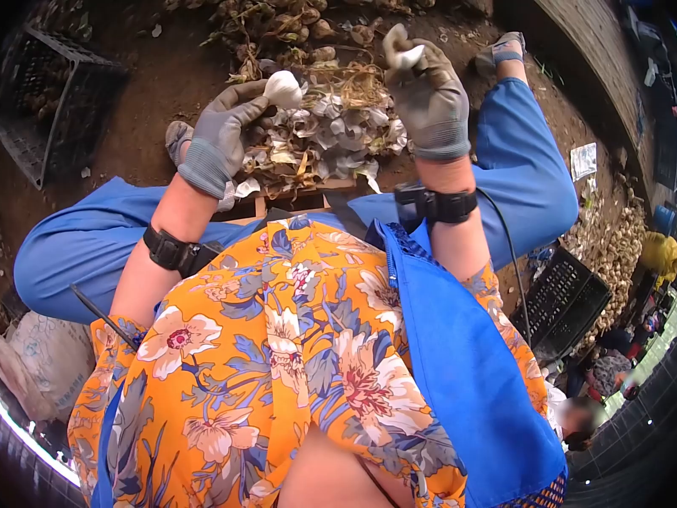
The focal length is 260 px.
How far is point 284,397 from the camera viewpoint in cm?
12.5

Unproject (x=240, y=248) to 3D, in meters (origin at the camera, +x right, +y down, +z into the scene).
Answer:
(-0.090, -0.005, 0.229)

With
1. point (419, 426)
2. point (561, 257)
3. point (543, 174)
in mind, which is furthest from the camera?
point (561, 257)

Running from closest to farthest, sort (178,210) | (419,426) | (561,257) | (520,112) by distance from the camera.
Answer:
1. (419,426)
2. (178,210)
3. (520,112)
4. (561,257)

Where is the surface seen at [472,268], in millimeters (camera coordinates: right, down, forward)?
(163, 19, 286)

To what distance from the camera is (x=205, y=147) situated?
23.0cm

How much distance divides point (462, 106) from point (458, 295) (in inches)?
7.77

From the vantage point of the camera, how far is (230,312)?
0.489ft

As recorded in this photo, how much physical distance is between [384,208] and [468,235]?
13.0 cm

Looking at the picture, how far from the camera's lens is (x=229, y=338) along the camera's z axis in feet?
0.47

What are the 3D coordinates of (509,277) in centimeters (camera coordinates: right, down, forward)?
(65.8, 9.6, 84.5)

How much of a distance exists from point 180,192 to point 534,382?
388 millimetres

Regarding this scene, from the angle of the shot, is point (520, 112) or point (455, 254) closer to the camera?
point (455, 254)

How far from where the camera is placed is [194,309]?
139 mm

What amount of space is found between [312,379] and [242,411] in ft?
0.15

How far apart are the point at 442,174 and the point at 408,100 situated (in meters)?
0.10

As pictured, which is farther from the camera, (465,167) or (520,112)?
(520,112)

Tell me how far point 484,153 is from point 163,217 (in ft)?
1.79

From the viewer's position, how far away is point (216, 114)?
229 millimetres

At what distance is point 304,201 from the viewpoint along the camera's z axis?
56.6 centimetres

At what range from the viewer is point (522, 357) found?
185 mm

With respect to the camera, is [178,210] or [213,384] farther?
[178,210]

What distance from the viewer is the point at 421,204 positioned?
28.3cm
